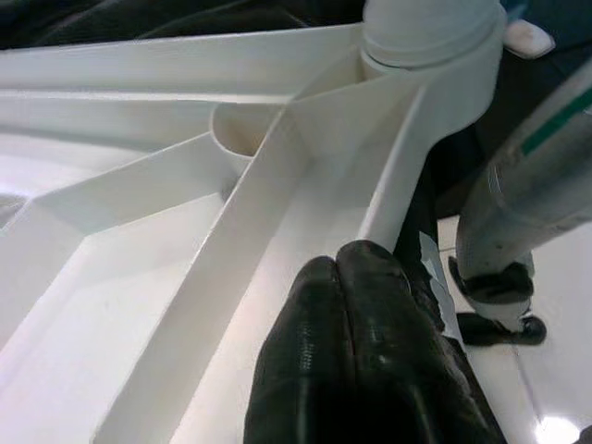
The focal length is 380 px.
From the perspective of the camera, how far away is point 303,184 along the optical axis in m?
0.17

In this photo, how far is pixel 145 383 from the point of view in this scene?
0.356ft

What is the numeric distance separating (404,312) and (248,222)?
91 millimetres

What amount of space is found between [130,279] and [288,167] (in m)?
0.10

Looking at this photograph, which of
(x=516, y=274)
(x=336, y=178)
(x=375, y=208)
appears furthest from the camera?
(x=516, y=274)

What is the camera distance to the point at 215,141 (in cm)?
16.4

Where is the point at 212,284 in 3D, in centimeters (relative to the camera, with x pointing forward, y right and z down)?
(12.9, -3.0, 2.2)

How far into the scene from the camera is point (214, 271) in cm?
12.9

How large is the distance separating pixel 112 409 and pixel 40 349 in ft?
0.28

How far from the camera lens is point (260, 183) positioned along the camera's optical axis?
0.486 ft

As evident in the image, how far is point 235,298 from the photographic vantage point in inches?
5.38

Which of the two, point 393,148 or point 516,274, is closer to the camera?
point 393,148

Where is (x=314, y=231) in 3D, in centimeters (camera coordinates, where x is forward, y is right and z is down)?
(15.0, 0.6, 0.4)

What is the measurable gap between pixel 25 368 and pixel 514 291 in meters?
0.48

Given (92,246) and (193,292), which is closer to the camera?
(193,292)

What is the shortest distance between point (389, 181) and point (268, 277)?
5.7 centimetres

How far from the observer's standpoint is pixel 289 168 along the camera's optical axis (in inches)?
6.41

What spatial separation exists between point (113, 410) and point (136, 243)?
11.8cm

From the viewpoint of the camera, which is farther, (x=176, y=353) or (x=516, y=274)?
(x=516, y=274)

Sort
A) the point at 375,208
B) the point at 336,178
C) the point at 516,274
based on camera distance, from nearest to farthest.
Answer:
the point at 375,208 → the point at 336,178 → the point at 516,274

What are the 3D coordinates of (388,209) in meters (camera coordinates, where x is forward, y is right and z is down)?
(0.115, 0.027, -0.004)

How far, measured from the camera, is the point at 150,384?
110 mm

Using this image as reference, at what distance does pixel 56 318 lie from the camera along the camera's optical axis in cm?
17.3
